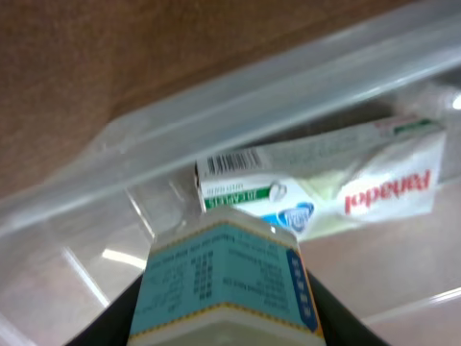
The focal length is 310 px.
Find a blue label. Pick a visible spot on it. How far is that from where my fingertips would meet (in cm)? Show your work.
Where the fingertips would meet: pixel (226, 284), depth ≈ 9.5 cm
Blue label: pixel (227, 267), depth ≈ 6.6 cm
Ahead = object depth − fingertip depth = 6.6 − 9.5 = -2.9 cm
Right of the fingertips ≈ 0.0 cm
Down from the fingertips ≈ -1.4 cm
Distance = √(ahead² + right² + down²) = √((-2.9)² + 0.0² + (-1.4)²) = 3.2 cm
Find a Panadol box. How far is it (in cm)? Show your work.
Pixel: (331, 182)
Edge pixels: (316, 135), (336, 231)
Size in the image = √((336 − 316)² + (231 − 135)²) = 98 px
Physical size ≈ 5.1 cm
Distance from the camera = focal length × physical size ÷ size in the image = 310 × 5.1 ÷ 98 = 16.1 cm
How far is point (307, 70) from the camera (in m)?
0.163
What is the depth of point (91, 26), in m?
0.144
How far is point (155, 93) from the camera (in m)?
0.160
